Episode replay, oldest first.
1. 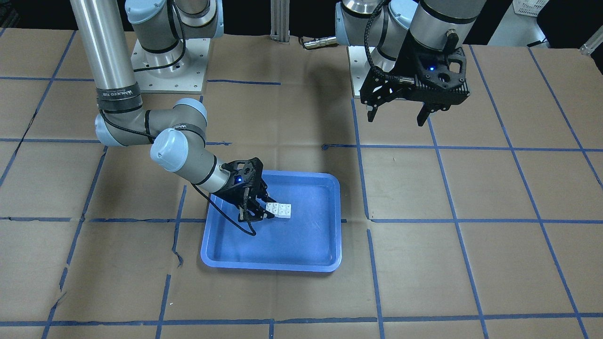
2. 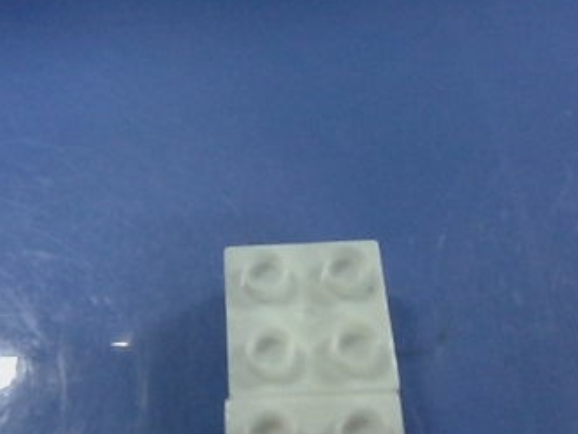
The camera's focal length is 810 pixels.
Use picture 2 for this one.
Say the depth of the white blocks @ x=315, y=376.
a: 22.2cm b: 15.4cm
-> b
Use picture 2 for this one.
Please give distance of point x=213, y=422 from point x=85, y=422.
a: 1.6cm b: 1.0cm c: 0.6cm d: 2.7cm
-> d
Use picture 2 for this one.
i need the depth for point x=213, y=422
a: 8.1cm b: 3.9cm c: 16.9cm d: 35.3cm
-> c
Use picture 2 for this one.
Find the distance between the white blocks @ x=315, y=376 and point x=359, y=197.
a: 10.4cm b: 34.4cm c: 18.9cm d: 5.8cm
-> d
